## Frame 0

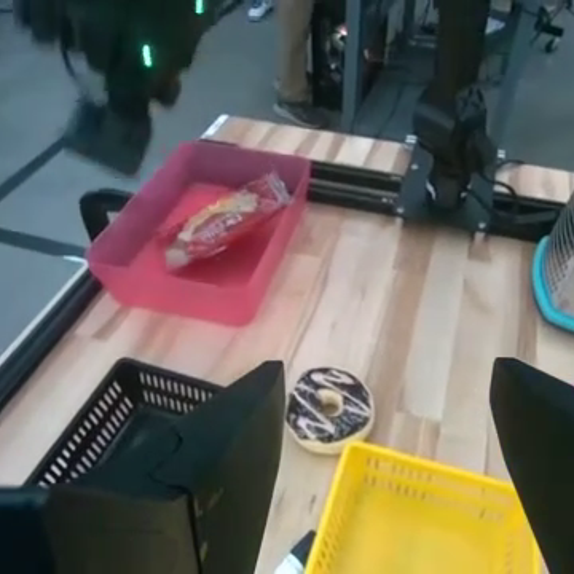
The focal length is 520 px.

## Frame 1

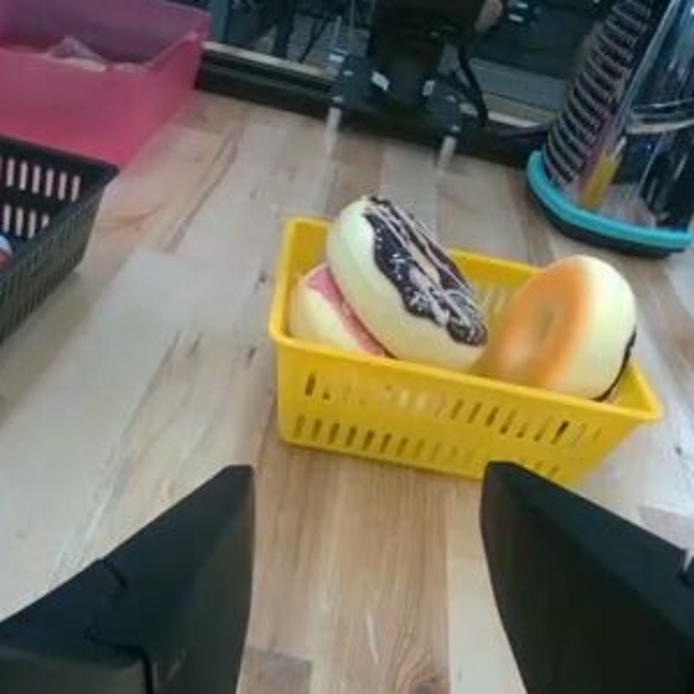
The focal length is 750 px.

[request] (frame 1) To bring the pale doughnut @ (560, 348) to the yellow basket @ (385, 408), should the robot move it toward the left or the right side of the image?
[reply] Left.
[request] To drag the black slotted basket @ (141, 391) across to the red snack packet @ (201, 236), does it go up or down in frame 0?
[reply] Up.
